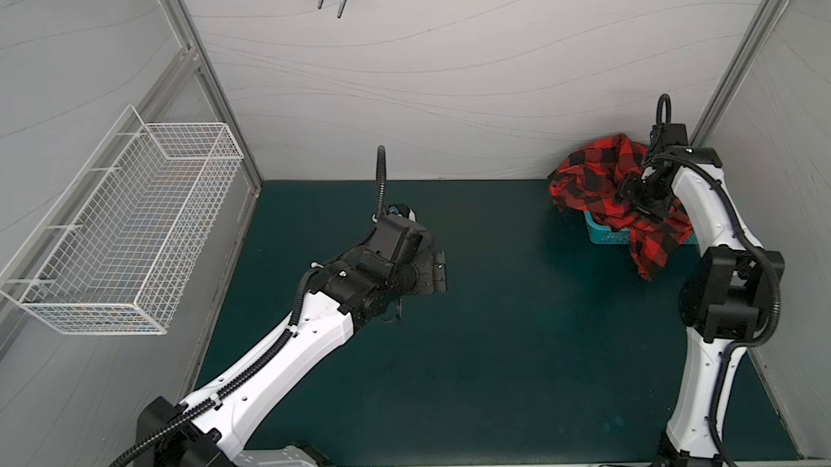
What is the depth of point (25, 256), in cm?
58.7
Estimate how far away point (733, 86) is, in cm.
103.0
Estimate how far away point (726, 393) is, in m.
0.629
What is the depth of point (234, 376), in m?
0.449
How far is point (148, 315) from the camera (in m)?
0.570
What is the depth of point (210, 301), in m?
1.046
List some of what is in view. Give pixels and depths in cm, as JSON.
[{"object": "white wire basket", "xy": [100, 254], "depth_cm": 67.4}]
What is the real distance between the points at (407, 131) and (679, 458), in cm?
89.4
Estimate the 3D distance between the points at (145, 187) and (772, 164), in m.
1.209
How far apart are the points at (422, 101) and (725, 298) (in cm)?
76.7
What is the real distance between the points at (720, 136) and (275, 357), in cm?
115.0
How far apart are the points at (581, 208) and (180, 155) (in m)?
0.832
